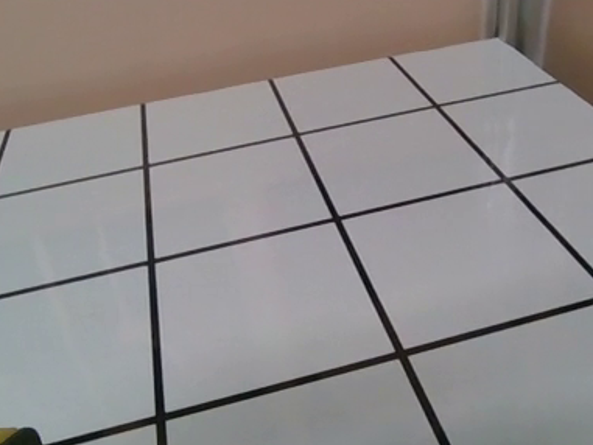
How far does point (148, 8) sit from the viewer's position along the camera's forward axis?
18.18 inches

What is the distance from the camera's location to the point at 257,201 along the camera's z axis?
358 millimetres

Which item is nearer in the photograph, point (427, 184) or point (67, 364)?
point (67, 364)

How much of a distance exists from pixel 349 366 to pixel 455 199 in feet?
0.422

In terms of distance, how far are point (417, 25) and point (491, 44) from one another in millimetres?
63

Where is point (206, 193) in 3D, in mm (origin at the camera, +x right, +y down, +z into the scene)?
(-53, -17, 370)

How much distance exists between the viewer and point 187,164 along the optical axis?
15.75 inches

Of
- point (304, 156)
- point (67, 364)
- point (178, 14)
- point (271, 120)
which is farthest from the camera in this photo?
point (178, 14)

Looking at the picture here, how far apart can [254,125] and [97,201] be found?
121mm

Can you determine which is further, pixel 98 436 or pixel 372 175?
pixel 372 175

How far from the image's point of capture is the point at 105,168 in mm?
408

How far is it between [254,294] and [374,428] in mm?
93

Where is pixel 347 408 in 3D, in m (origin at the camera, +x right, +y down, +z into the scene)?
(0.020, 0.072, 0.236)

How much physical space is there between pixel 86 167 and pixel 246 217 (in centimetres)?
13.2

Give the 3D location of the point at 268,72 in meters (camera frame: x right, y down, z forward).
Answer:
(-0.022, -0.123, 0.507)

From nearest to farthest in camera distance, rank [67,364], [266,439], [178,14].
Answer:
[266,439] → [67,364] → [178,14]

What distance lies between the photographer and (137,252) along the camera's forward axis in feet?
1.087

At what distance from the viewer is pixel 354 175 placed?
0.368 meters

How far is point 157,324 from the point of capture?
286 mm

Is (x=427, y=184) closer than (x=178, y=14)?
Yes

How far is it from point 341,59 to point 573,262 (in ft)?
0.959

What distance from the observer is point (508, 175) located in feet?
1.150

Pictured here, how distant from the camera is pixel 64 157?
42.5cm
